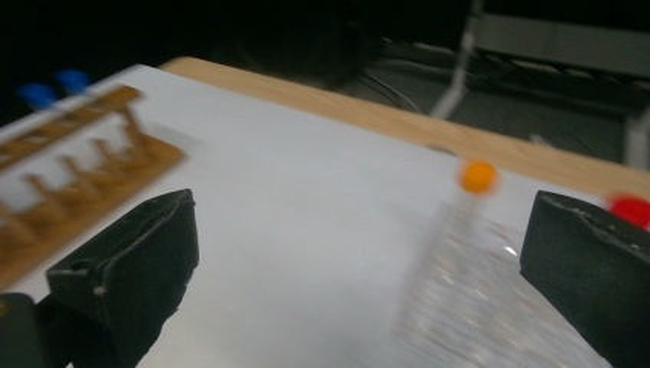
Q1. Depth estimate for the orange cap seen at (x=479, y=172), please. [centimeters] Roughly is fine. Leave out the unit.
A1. 19

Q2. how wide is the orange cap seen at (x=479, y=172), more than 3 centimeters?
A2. nope

